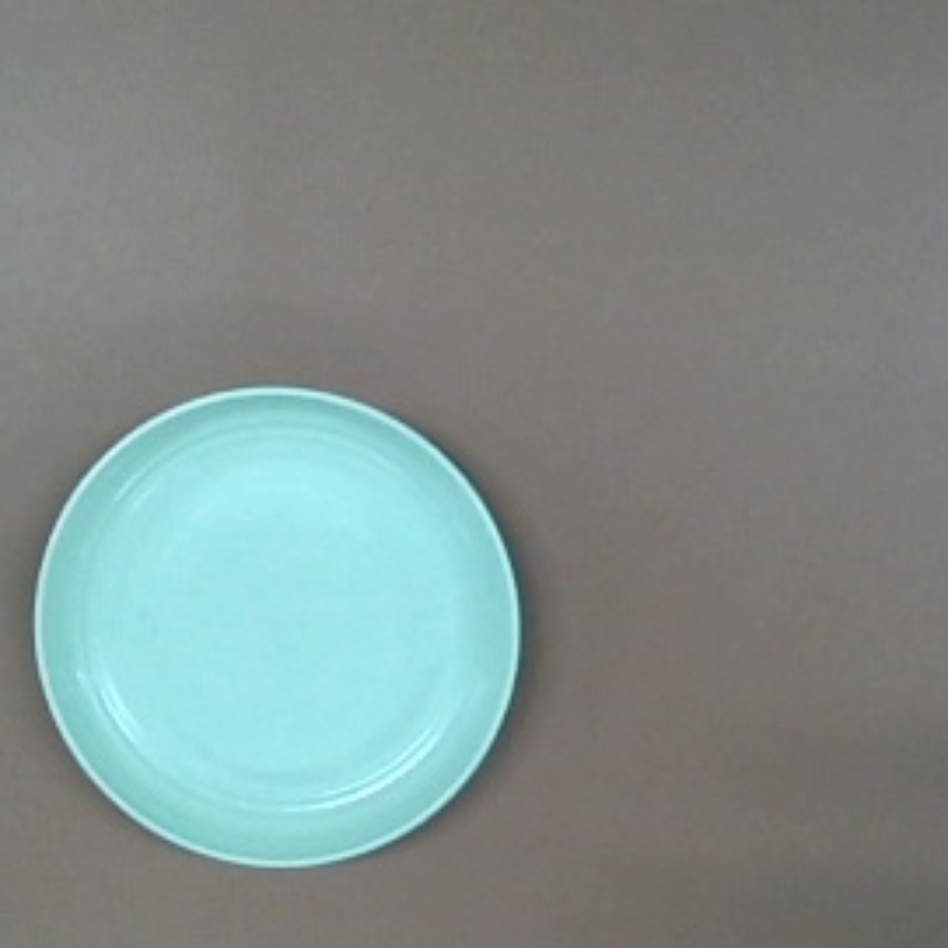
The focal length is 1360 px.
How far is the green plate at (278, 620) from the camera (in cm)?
55.9
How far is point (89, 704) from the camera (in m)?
0.57
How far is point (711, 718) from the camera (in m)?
0.58
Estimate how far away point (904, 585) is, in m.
0.57
